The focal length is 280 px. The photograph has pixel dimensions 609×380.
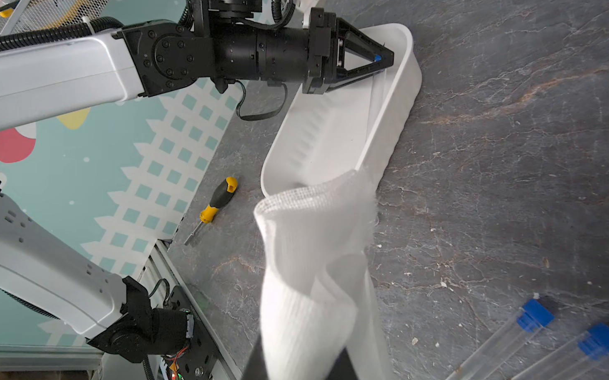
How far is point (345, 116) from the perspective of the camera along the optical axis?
425 millimetres

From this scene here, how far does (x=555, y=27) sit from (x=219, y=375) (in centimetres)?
56.2

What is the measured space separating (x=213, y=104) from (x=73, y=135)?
319 mm

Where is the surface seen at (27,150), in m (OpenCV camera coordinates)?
(-0.548, -0.073, 0.526)

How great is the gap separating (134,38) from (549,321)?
40.0 cm

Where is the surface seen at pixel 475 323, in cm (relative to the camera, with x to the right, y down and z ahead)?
(14.1, 10.3, 24.2)

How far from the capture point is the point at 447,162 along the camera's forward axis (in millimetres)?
302

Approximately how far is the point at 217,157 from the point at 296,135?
0.326 metres

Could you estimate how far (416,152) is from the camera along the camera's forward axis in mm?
330

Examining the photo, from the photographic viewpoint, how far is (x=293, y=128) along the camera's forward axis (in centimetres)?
41.7

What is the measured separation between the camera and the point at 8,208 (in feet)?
0.917

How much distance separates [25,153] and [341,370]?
28.82 inches

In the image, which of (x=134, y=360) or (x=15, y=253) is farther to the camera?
(x=134, y=360)

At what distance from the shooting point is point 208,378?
42.4cm

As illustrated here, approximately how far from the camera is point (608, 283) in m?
0.203

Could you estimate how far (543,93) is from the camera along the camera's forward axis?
0.265 m

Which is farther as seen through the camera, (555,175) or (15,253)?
(15,253)

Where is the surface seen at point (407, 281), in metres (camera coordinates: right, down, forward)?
(0.102, 0.085, 0.288)

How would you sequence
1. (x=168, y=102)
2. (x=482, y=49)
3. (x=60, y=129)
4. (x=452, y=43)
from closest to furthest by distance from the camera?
1. (x=482, y=49)
2. (x=452, y=43)
3. (x=60, y=129)
4. (x=168, y=102)

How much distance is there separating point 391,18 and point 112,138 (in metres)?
0.620

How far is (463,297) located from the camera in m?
0.254

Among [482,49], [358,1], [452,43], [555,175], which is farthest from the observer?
[358,1]
